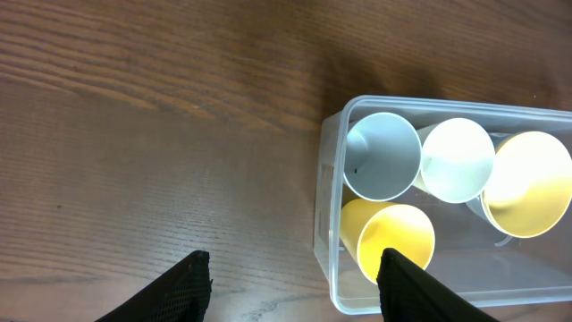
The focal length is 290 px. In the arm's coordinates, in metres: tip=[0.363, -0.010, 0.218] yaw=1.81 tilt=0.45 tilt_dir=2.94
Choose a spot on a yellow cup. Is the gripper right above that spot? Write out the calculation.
Yellow cup: pixel (386, 231)
Going straight down, the gripper lands at: (245, 181)
Gap right in the image ≈ 0.147 m
Gap up in the image ≈ -0.050 m
Image right, in the arm's axes = (cos(yaw), sin(yaw)) = (cos(1.81), sin(1.81)) = (-0.237, 0.972)
Image up, in the arm's axes = (-sin(yaw), cos(yaw)) = (-0.972, -0.237)
Move = gap right × image right + gap up × image up = 0.147 × (-0.237, 0.972) + (-0.050) × (-0.972, -0.237) = (0.014, 0.155) m
Goal = tip + move = (0.363, -0.010) + (0.014, 0.155) = (0.377, 0.145) m
Length of the move = √(0.014² + 0.155²) = 0.156 m
Lined up (within 0.02 m)? 0.156 ≥ 0.02, so no
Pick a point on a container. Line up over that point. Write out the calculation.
Container: pixel (501, 271)
Going straight down, the gripper lands at: (245, 181)
Gap right in the image ≈ 0.322 m
Gap up in the image ≈ -0.117 m
Image right, in the arm's axes = (cos(yaw), sin(yaw)) = (cos(1.81), sin(1.81)) = (-0.237, 0.972)
Image up, in the arm's axes = (-sin(yaw), cos(yaw)) = (-0.972, -0.237)
Move = gap right × image right + gap up × image up = 0.322 × (-0.237, 0.972) + (-0.117) × (-0.972, -0.237) = (0.037, 0.341) m
Goal = tip + move = (0.363, -0.010) + (0.037, 0.341) = (0.400, 0.331) m
Length of the move = √(0.037² + 0.341²) = 0.343 m
Lined up before the move (within 0.02 m)? 0.343 ≥ 0.02, so no
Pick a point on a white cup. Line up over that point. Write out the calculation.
White cup: pixel (384, 144)
Going straight down, the gripper lands at: (245, 181)
Gap right in the image ≈ 0.141 m
Gap up in the image ≈ 0.042 m
Image right, in the arm's axes = (cos(yaw), sin(yaw)) = (cos(1.81), sin(1.81)) = (-0.237, 0.972)
Image up, in the arm's axes = (-sin(yaw), cos(yaw)) = (-0.972, -0.237)
Move = gap right × image right + gap up × image up = 0.141 × (-0.237, 0.972) + 0.042 × (-0.972, -0.237) = (-0.074, 0.127) m
Goal = tip + move = (0.363, -0.010) + (-0.074, 0.127) = (0.289, 0.117) m
Length of the move = √((-0.074)² + 0.127²) = 0.147 m
Lined up before the move (within 0.02 m)? 0.147 ≥ 0.02, so no
